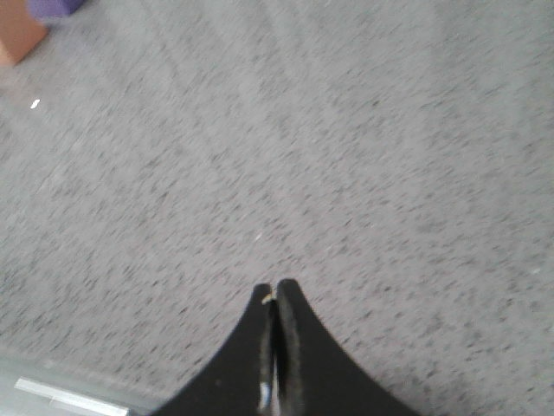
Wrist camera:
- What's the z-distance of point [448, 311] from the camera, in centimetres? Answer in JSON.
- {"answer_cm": 20.5}
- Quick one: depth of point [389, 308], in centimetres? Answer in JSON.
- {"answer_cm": 21.2}
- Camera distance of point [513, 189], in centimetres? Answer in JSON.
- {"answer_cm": 23.9}
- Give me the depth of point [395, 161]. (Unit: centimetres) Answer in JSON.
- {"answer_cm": 27.0}
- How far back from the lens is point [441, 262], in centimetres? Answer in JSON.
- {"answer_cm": 22.1}
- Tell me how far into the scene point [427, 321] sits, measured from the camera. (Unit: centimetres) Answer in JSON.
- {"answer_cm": 20.4}
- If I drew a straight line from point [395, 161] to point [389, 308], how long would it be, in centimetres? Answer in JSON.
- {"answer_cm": 9.9}
